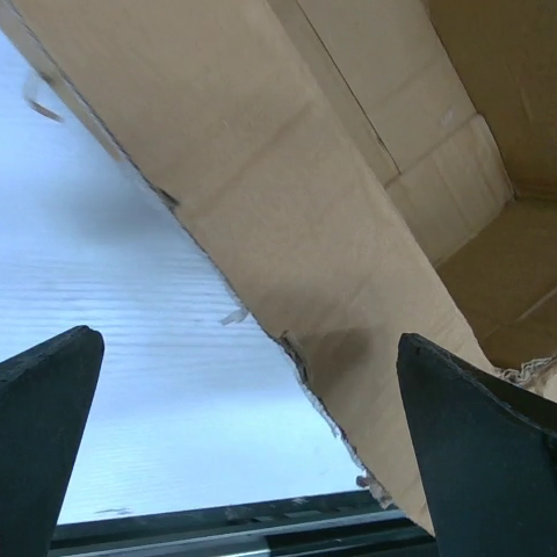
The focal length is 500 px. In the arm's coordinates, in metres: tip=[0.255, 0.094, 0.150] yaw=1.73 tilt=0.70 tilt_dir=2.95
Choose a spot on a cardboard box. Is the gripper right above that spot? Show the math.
Cardboard box: at (544, 244)
Going straight down, the gripper lands at: (187, 255)
Error right in the picture: about 0.187 m
Error up in the picture: about 0.009 m
Picture right, in the arm's axes = (cos(yaw), sin(yaw)) = (cos(1.73), sin(1.73)) = (-0.159, 0.987)
Picture up, in the arm's axes = (-sin(yaw), cos(yaw)) = (-0.987, -0.159)
Move = error right * picture right + error up * picture up = 0.187 * (-0.159, 0.987) + 0.009 * (-0.987, -0.159) = (-0.039, 0.183) m
New position = tip + move = (0.255, 0.094) + (-0.039, 0.183) = (0.216, 0.277) m
Distance to move = sqrt((-0.039)^2 + 0.183^2) = 0.187 m
Lined up (within 0.02 m)? 0.187 >= 0.02, so no
